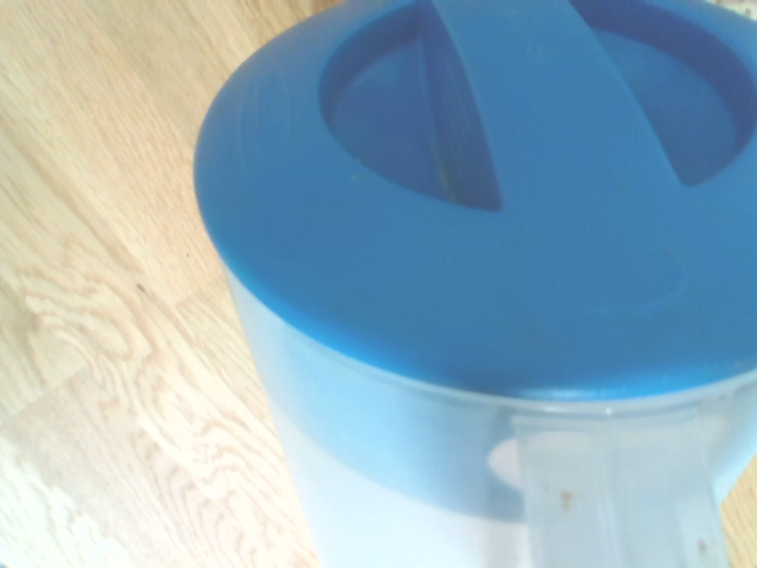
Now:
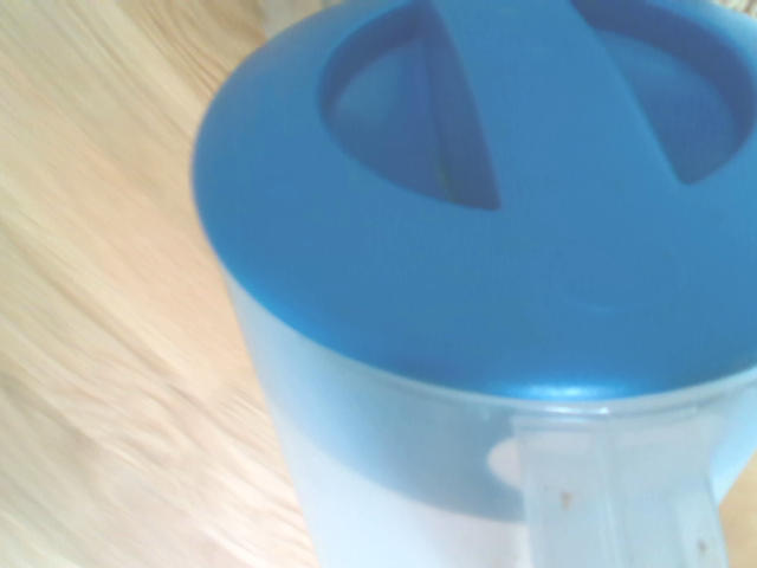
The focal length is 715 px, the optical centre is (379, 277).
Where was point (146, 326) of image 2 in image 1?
[119, 218]
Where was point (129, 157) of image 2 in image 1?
[126, 33]
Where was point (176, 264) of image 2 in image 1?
[161, 159]
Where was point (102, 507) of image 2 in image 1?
[49, 393]
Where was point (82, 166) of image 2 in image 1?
[73, 33]
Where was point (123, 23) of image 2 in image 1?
out of view
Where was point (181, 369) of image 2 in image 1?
[151, 270]
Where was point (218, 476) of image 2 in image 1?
[173, 382]
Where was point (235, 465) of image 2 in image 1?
[193, 374]
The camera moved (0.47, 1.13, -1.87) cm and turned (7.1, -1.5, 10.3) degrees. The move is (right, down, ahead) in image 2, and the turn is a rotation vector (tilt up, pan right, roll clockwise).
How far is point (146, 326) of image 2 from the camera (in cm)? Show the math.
In image 1: (119, 218)
Lens distortion: small
Corrected for the turn = (119, 218) rotated by (-7.1, 1.5, -10.3) degrees = (141, 352)
Shift in y = 352 − 326 = 26 px
Pixels from centre = 352 − 277 = 75 px
Depth = (focal length × move down − pixels from centre × move ahead) / shift = (715 × 1.13 − 75 × (-1.87)) / 26 = (807.95 − (-140.25)) / 26 = 948.2 / 26 = 36.5 cm
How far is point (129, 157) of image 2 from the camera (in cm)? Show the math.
In image 1: (126, 33)
Lens distortion: small
Corrected for the turn = (126, 33) rotated by (-7.1, 1.5, -10.3) degrees = (124, 175)
Shift in y = 175 − 157 = 18 px
Pixels from centre = 175 − 277 = -102 px
Depth = (focal length × move down − pixels from centre × move ahead) / shift = (715 × 1.13 − (-102) × (-1.87)) / 18 = (807.95 − 190.74) / 18 = 617.21 / 18 = 34.3 cm
